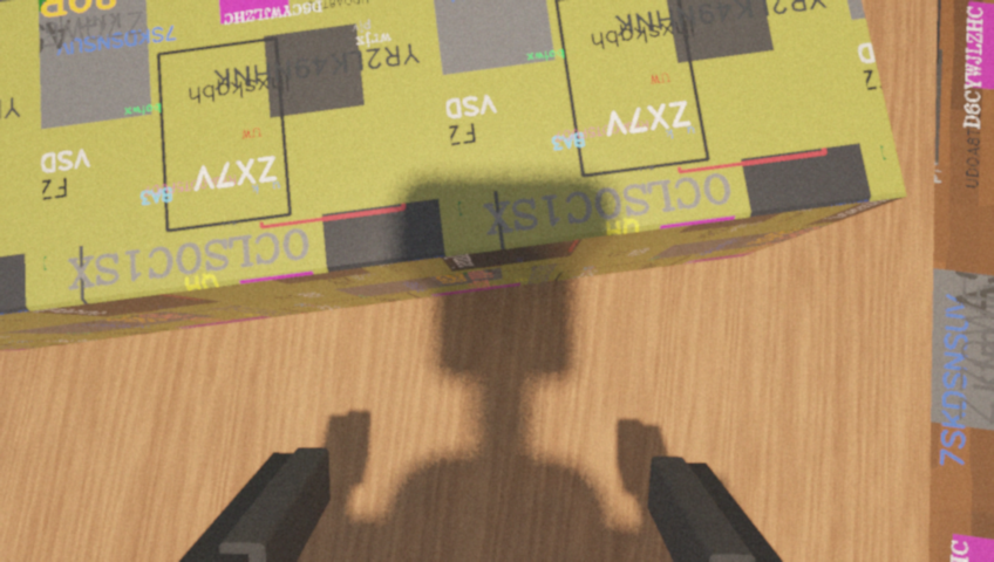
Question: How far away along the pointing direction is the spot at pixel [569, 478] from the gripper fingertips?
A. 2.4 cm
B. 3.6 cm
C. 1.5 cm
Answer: B

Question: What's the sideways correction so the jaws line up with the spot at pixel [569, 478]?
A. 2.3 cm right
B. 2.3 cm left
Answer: A

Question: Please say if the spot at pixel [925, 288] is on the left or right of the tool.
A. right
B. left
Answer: A

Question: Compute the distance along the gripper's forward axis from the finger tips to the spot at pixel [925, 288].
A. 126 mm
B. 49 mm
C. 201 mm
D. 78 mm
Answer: B

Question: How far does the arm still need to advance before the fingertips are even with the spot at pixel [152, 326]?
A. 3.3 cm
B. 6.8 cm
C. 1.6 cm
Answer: A

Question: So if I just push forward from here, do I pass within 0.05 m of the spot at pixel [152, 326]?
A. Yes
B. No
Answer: B

